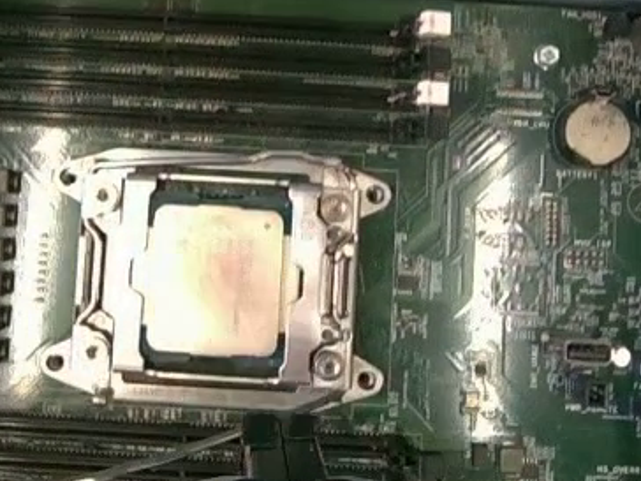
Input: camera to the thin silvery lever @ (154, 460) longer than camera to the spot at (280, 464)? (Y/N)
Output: Y
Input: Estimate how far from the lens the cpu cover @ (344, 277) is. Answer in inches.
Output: 8.3
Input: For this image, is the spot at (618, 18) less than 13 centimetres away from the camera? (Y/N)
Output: N
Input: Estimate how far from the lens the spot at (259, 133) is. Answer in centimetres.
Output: 21.1
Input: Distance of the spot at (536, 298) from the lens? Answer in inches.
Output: 8.8
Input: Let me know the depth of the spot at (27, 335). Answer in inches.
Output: 8.1
